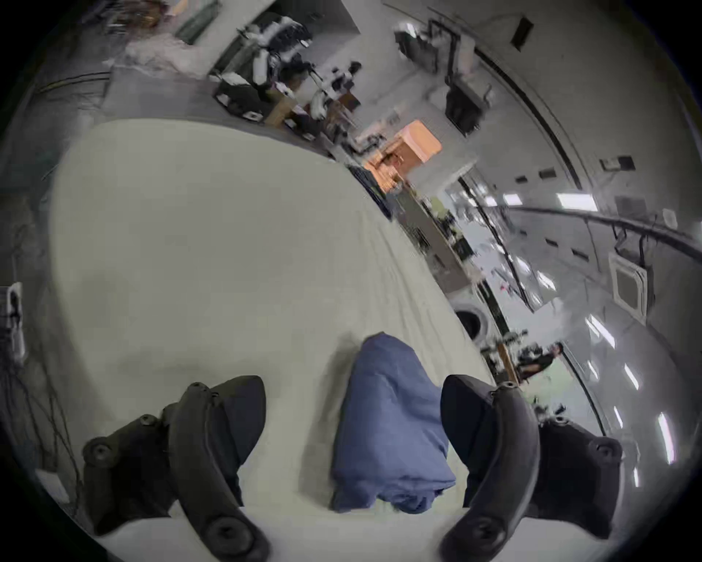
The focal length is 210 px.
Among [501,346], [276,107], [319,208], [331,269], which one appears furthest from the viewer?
[276,107]

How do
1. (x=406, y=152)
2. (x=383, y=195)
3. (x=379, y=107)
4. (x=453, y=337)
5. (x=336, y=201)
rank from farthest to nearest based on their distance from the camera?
(x=406, y=152) > (x=379, y=107) > (x=383, y=195) > (x=453, y=337) > (x=336, y=201)

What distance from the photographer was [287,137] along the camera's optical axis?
7.494 feet

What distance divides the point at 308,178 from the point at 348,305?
29.3 centimetres

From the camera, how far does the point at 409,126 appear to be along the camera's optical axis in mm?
4905

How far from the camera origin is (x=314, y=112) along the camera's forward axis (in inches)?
98.05

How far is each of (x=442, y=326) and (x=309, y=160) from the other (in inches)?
24.68

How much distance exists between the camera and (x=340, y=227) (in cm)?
38.2

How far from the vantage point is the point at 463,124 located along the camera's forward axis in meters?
3.944

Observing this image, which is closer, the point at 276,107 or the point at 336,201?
the point at 336,201

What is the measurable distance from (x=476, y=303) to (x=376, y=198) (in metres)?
1.171

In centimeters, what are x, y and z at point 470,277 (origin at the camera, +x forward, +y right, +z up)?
(143.8, 91.4, 3.2)

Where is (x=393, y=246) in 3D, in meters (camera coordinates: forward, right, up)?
(0.635, 0.132, 0.109)

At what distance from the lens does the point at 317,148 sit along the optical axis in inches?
121.25

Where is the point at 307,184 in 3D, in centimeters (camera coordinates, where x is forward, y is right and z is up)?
(37.9, -8.7, 19.2)

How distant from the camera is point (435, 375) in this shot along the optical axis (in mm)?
372

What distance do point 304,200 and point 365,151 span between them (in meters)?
3.505

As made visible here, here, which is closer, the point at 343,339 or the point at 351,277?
the point at 343,339

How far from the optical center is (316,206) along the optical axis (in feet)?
1.159

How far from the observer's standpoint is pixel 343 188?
21.79 inches

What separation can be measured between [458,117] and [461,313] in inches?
215.42

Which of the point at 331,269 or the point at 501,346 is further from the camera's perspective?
the point at 501,346

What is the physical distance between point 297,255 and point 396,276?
304 millimetres
